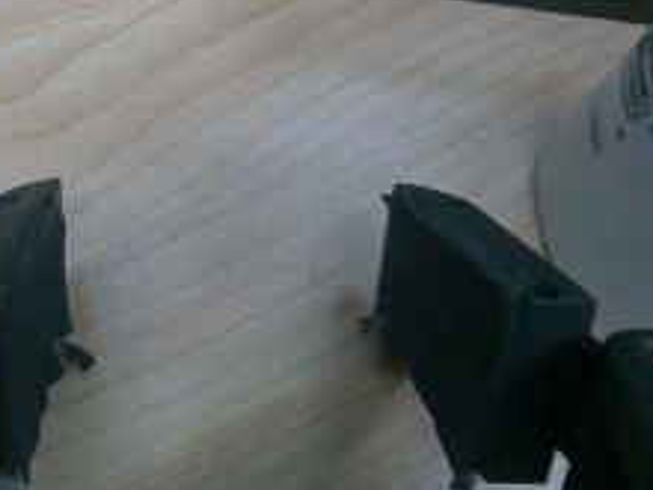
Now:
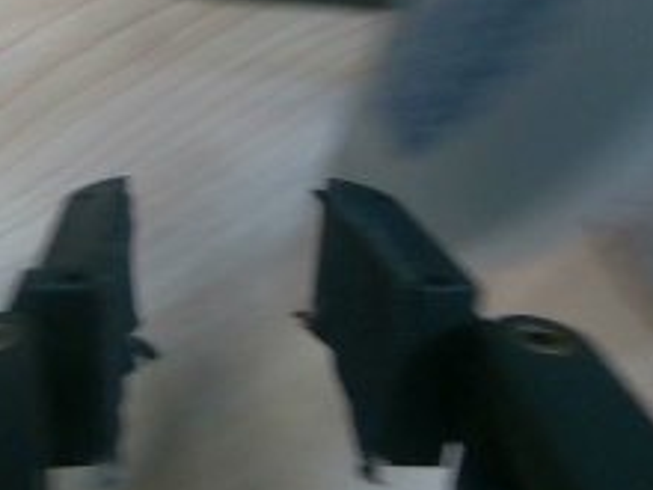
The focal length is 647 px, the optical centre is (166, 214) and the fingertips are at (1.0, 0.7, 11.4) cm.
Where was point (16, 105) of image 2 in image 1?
[138, 97]
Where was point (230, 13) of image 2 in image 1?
[389, 4]
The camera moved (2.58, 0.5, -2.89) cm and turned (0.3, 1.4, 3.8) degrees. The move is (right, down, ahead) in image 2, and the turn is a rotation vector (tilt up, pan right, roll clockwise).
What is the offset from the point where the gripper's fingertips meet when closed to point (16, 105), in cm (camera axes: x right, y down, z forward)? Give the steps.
Same point in image 1: (138, 97)
Lens distortion: small
With the camera's turn undone = (138, 97) rotated by (-0.3, -1.4, -3.8) degrees = (115, 103)
Parallax in x = 115 - 16 = 99 px
Pixels from centre = 115 - 166 = -51 px
Depth = (focal length * move right - pixels from centre * move ahead) / parallax = (647 * 2.58 - (-51) * (-2.89)) / 99 = (1669.26 - 147.39) / 99 = 1521.87 / 99 = 15.4 cm
Right of the camera = (x - centre x) * depth / focal length = (16 - 166) * 15.4 / 647 = -3.6 cm
Down from the camera = (y - centre y) * depth / focal length = (105 - 214) * 15.4 / 647 = -2.6 cm
From the fingertips = (right, down, depth) - fingertips = (-3.6, -2.6, 15.4) - (1.0, 0.7, 11.4) = (-4.6, -3.3, 4.0) cm
Between the fingers? no
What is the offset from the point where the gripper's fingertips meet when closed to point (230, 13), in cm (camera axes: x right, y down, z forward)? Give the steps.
Same point in image 1: (389, 4)
Lens distortion: small
With the camera's turn undone = (389, 4) rotated by (-0.3, -1.4, -3.8) degrees = (357, -4)
Parallax in x = 357 - 230 = 127 px
Pixels from centre = 357 - 166 = 191 px
Depth = (focal length * move right - pixels from centre * move ahead) / parallax = (647 * 2.58 - 191 * (-2.89)) / 127 = (1669.26 - (-551.99)) / 127 = 2221.25 / 127 = 17.5 cm
Right of the camera = (x - centre x) * depth / focal length = (230 - 166) * 17.5 / 647 = 1.7 cm
Down from the camera = (y - centre y) * depth / focal length = (13 - 214) * 17.5 / 647 = -5.4 cm
From the fingertips = (right, down, depth) - fingertips = (1.7, -5.4, 17.5) - (1.0, 0.7, 11.4) = (0.7, -6.1, 6.1) cm
Between the fingers? no
